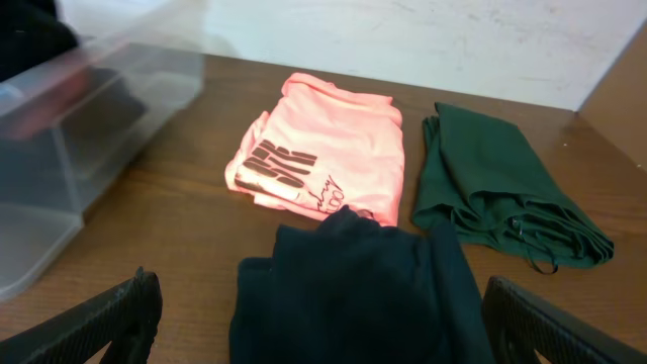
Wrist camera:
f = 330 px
The approach-axis offset between the TCP and the black fabric at pixel (360, 296) is 11.3 cm.
Seen from the wrist camera, the black fabric at pixel (360, 296) is offset from the fingertips by 2.9 cm to the right.
